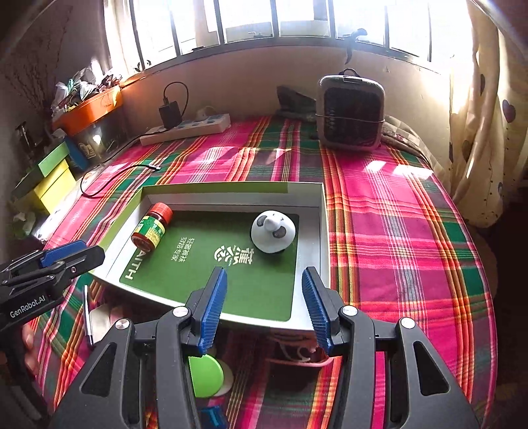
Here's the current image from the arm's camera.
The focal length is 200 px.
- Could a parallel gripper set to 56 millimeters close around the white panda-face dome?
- Yes.
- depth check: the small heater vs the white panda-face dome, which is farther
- The small heater is farther.
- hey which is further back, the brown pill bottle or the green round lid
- My answer is the brown pill bottle.
